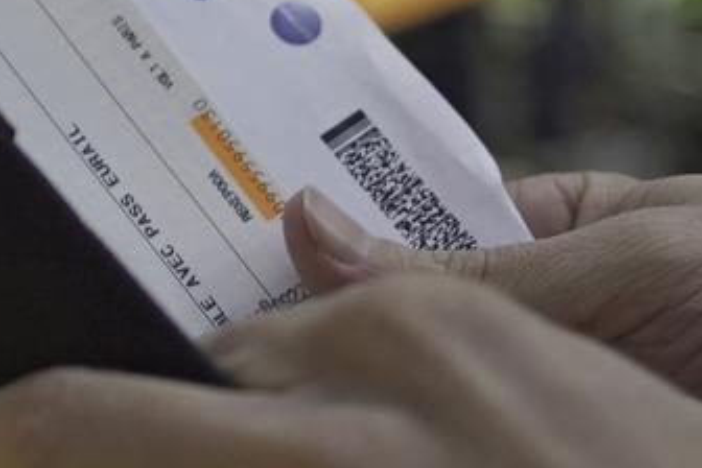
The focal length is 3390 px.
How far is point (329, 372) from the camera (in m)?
0.53
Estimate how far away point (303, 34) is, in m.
0.67
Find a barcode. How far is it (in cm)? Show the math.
Location: (395, 186)
Endpoints: (337, 124), (456, 249)
Apparent span = √((456 − 337)² + (249 − 124)²) = 173 px
Physical span ≈ 3.4 cm
Distance = focal length × physical span / apparent span = 3390 × 3.4 / 173 = 66.6 cm
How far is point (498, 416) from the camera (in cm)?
51.4
